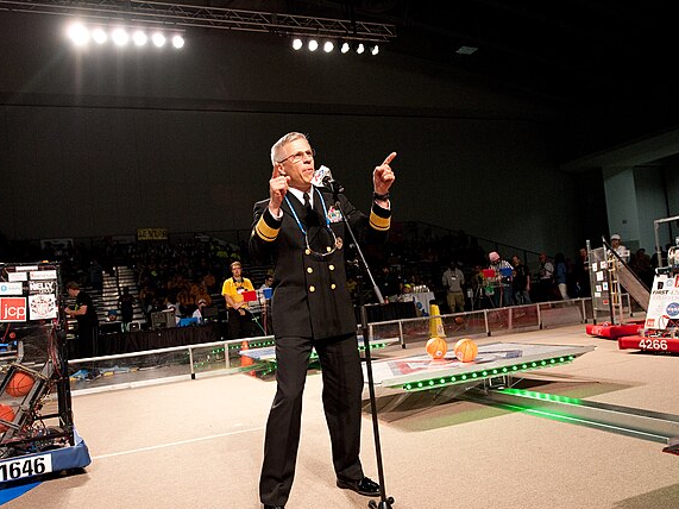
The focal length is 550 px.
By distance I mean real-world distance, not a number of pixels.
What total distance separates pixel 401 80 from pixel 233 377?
13.1 m

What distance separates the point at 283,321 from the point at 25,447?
7.56 ft

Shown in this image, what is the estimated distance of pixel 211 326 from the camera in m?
9.71

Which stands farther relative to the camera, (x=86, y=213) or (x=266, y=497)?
(x=86, y=213)

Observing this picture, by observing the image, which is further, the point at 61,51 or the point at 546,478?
the point at 61,51

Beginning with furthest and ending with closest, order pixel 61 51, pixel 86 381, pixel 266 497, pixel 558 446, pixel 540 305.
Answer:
1. pixel 61 51
2. pixel 540 305
3. pixel 86 381
4. pixel 558 446
5. pixel 266 497

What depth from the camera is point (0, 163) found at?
48.9 feet

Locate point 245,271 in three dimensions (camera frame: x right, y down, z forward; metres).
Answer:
(-3.02, 0.55, 17.59)

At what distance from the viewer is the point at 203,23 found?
12649mm

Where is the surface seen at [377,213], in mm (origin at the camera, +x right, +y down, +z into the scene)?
(174, -191, 2651)

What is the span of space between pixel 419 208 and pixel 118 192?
10.2 m

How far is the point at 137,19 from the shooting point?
37.7 feet

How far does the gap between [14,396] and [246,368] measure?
5.39m

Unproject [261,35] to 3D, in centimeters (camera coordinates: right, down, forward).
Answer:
(-236, -649, 1663)

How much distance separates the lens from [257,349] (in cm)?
846

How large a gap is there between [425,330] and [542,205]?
1282 centimetres

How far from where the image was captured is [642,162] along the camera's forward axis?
67.2 feet

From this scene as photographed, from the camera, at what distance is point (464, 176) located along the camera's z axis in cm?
2086

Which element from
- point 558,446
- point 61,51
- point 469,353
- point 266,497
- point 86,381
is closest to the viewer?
point 266,497

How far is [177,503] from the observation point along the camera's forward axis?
2842mm

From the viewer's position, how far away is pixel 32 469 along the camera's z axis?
10.9 ft

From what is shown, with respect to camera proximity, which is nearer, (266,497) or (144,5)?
(266,497)

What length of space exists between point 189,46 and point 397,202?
8.43 m
